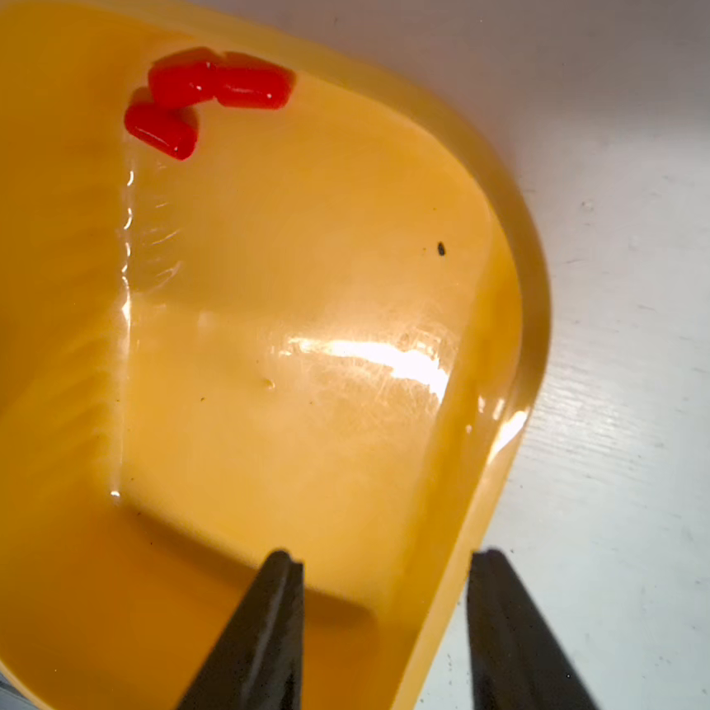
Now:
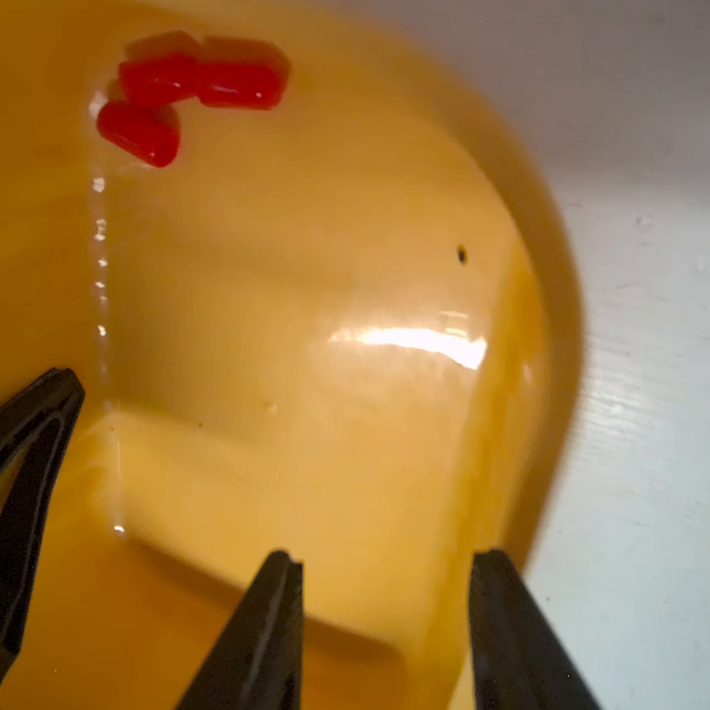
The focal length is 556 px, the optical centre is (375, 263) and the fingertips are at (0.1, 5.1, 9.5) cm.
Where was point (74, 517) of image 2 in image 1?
[73, 482]
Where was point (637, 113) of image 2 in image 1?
[579, 113]
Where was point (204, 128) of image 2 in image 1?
[220, 125]
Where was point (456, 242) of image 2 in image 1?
[437, 237]
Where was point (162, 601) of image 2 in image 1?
[150, 563]
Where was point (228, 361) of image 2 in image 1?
[231, 338]
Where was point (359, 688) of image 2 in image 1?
[336, 649]
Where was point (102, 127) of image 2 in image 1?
[130, 123]
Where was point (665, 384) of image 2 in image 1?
[609, 348]
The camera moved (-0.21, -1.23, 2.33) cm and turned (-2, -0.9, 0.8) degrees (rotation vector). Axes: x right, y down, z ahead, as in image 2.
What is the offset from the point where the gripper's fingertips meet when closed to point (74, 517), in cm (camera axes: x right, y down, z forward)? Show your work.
Match in image 1: (73, 482)
Lens distortion: small
With the camera's turn undone = (73, 482) rotated by (2, 0.9, -0.8) degrees = (91, 462)
Parallax in y = 462 − 517 = -55 px
Pixels from centre = 462 − 263 = 199 px
Depth = (focal length × move down − pixels from centre × move ahead) ÷ parallax = (556 × (-1.23) − 199 × 2.33) ÷ (-55) = (-683.88 − 463.67) ÷ (-55) = -1147.55 ÷ (-55) = 20.9 cm
Right of the camera ≈ -11.4 cm
Down from the camera ≈ 8.9 cm
From the fingertips = (right, down, depth) − fingertips = (-11.4, 8.9, 20.9) − (0.1, 5.1, 9.5) = (-11.5, 3.8, 11.4) cm
If I closed now, would that point be between the fingertips? no
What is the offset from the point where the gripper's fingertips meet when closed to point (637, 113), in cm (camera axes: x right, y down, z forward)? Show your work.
Match in image 1: (579, 113)
Lens distortion: small
With the camera's turn undone = (579, 113) rotated by (2, 0.9, -0.8) degrees = (589, 88)
Parallax in x = 589 − 637 = -48 px
Pixels from centre = 589 − 375 = 214 px
Depth = (focal length × move right − pixels from centre × move ahead) ÷ parallax = (556 × (-0.21) − 214 × 2.33) ÷ (-48) = (-116.76 − 498.62) ÷ (-48) = -615.38 ÷ (-48) = 12.8 cm
Right of the camera ≈ 6.0 cm
Down from the camera ≈ -3.2 cm
From the fingertips = (right, down, depth) − fingertips = (6.0, -3.2, 12.8) − (0.1, 5.1, 9.5) = (5.9, -8.3, 3.3) cm
If I closed now, would that point be between the fingertips? no
